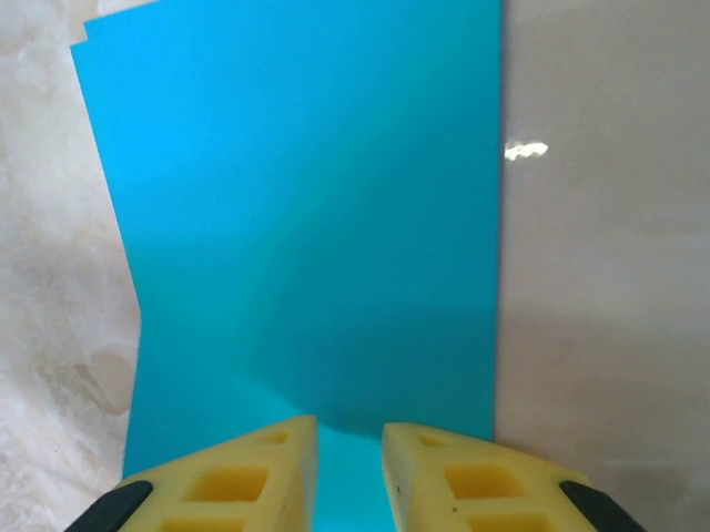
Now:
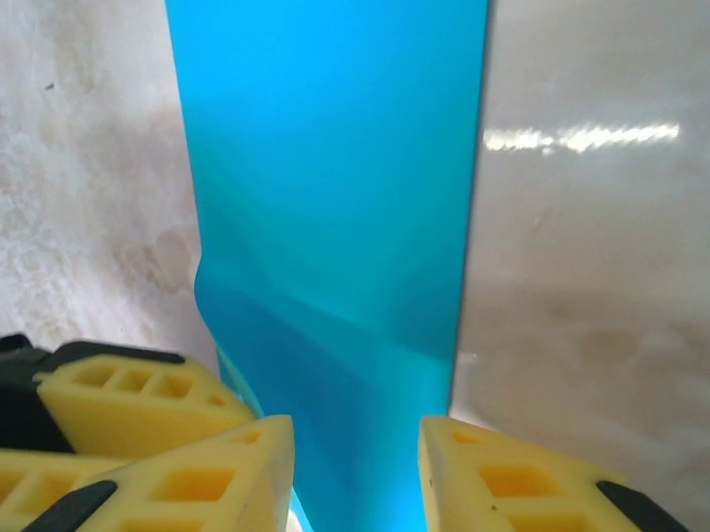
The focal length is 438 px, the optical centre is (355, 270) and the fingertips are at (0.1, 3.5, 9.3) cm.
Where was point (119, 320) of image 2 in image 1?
[51, 441]
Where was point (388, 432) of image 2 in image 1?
out of view
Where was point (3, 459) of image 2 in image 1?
out of view
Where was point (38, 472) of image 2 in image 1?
out of view
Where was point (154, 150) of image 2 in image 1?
[80, 261]
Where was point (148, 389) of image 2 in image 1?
out of view
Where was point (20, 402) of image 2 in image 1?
out of view
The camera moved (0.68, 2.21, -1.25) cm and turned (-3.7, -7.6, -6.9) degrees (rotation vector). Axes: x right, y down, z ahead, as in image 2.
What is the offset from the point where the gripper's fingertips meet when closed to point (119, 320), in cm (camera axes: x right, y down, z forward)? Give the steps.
Match in image 1: (51, 441)
Lens distortion: small
Without the rotation = (51, 441) rotated by (3.7, 7.6, 6.9) degrees = (120, 367)
Parallax in y = 367 - 320 = 47 px
Pixels from centre = 367 - 270 = 97 px
Depth = (focal length · move down - pixels from centre · move ahead) / parallax = (438 · 2.21 - 97 · (-1.25)) / 47 = (967.98 - (-121.25)) / 47 = 1089.23 / 47 = 23.2 cm
Right of the camera = (x - centre x) · depth / focal length = (119 - 355) · 23.2 / 438 = -12.5 cm
Down from the camera = (y - centre y) · depth / focal length = (320 - 270) · 23.2 / 438 = 2.6 cm
From the fingertips = (right, down, depth) - fingertips = (-12.5, 2.6, 23.2) - (0.1, 3.5, 9.3) = (-12.6, -0.9, 13.9) cm
Between the fingers? no
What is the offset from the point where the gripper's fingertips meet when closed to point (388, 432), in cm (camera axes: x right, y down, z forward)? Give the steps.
Match in image 1: out of view, so can't triangulate
Estimated depth ≈ 11.8 cm
Right of the camera = (x - centre x) · depth / focal length = (388 - 355) · 11.8 / 438 = 0.9 cm
Down from the camera = (y - centre y) · depth / focal length = (432 - 270) · 11.8 / 438 = 4.4 cm
From the fingertips = (right, down, depth) - fingertips = (0.9, 4.4, 11.8) - (0.1, 3.5, 9.3) = (0.8, 0.9, 2.5) cm
Between the fingers? no
